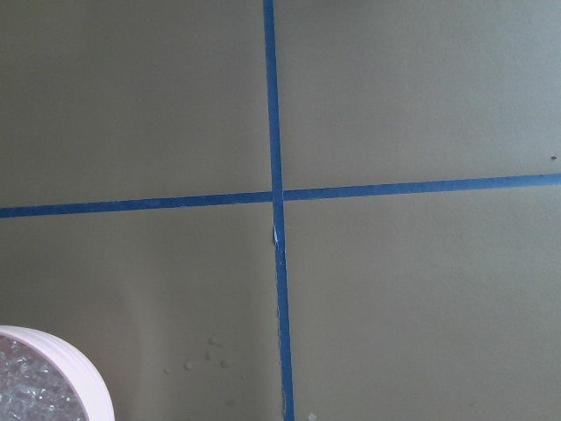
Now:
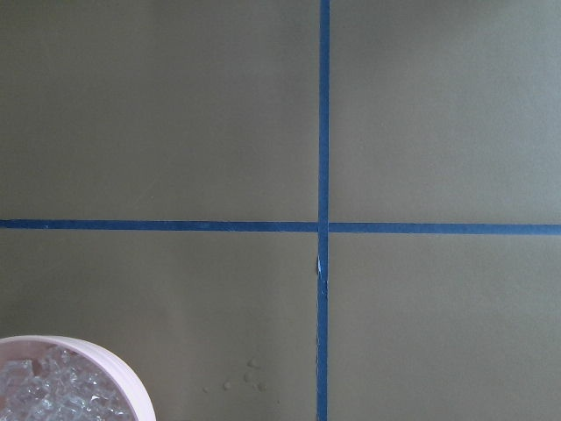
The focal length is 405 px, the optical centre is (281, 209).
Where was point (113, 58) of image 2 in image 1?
[48, 34]
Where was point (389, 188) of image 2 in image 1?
[343, 150]
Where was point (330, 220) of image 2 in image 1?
[284, 188]
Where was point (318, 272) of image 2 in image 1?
[275, 242]
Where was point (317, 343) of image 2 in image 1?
[278, 315]
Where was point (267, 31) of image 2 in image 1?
out of view
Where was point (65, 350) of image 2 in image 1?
[14, 340]
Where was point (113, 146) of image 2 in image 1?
[54, 126]
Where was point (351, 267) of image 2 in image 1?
[309, 234]
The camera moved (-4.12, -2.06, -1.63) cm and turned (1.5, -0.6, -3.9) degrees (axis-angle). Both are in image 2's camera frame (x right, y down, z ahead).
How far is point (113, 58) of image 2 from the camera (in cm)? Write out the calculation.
In image 1: (48, 34)
Lens distortion: small
Corrected for the turn = (48, 34) rotated by (-1.5, 0.6, 3.9) degrees = (68, 32)
Shift in x = 68 - 113 = -45 px
Pixels from centre = 68 - 281 = -213 px
Depth = (focal length * move right - pixels from centre * move ahead) / shift = (405 * (-4.12) - (-213) * (-1.63)) / (-45) = (-1668.6 - 347.19) / (-45) = -2015.79 / (-45) = 44.8 cm
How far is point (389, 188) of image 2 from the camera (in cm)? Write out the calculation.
In image 1: (343, 150)
Lens distortion: small
Corrected for the turn = (343, 150) rotated by (-1.5, 0.6, 3.9) degrees = (351, 165)
Shift in x = 351 - 389 = -38 px
Pixels from centre = 351 - 281 = 70 px
Depth = (focal length * move right - pixels from centre * move ahead) / shift = (405 * (-4.12) - 70 * (-1.63)) / (-38) = (-1668.6 - (-114.1)) / (-38) = -1554.5 / (-38) = 40.9 cm
